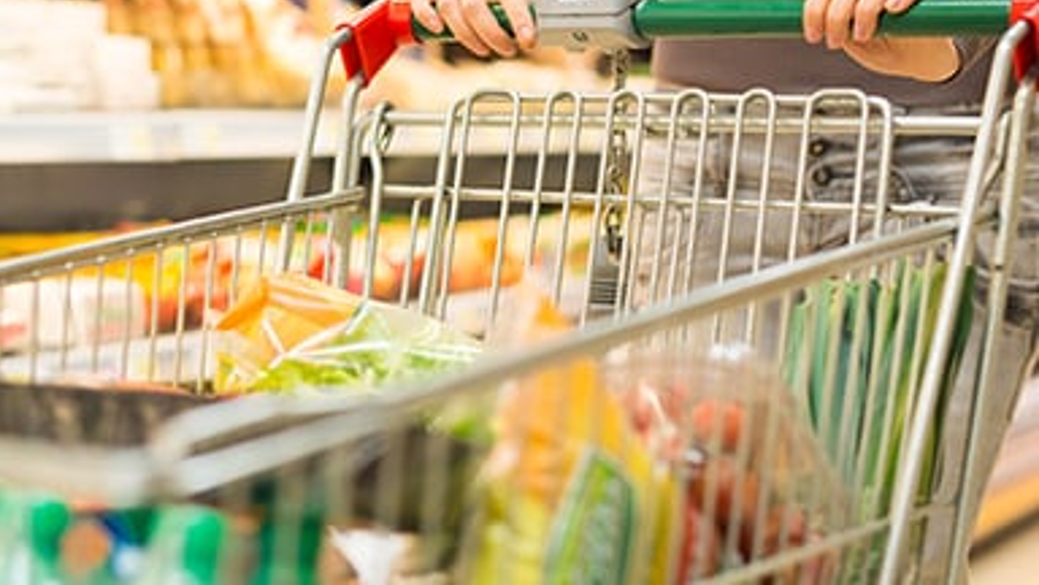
- The packaged produce located at (x=328, y=339) is how far from the camera?
- 1.69 m
- The yellow package located at (x=277, y=323) is how far from the camera?
- 1.71 m
